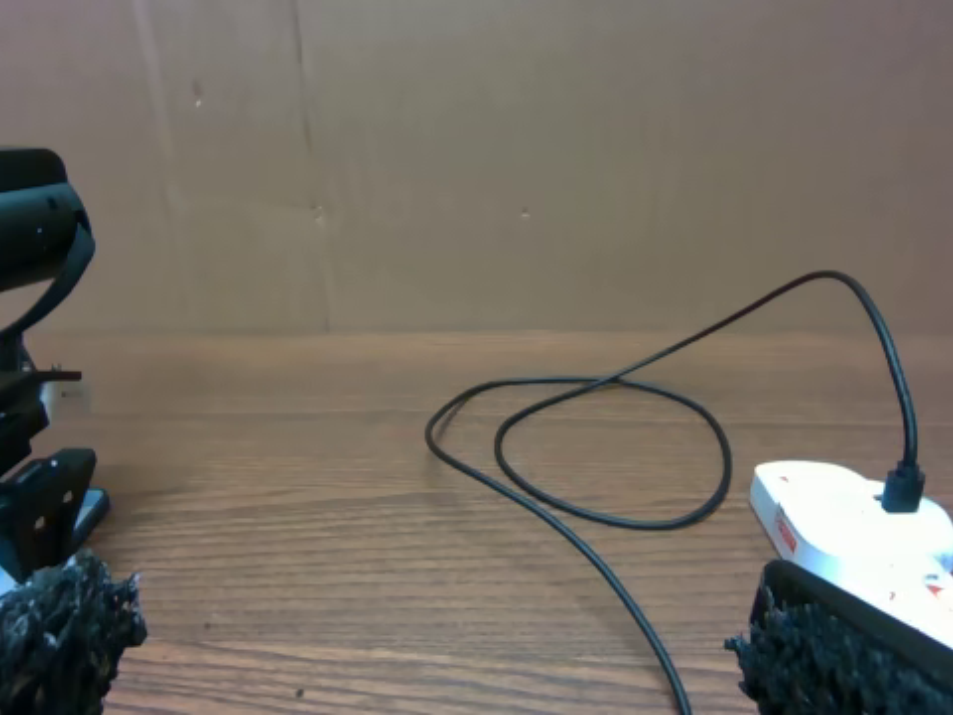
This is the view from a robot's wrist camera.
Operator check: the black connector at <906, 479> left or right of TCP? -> Right.
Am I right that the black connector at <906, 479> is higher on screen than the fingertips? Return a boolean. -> True.
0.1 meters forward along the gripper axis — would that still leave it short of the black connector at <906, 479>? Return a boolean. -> True
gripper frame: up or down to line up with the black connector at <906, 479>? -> Down.
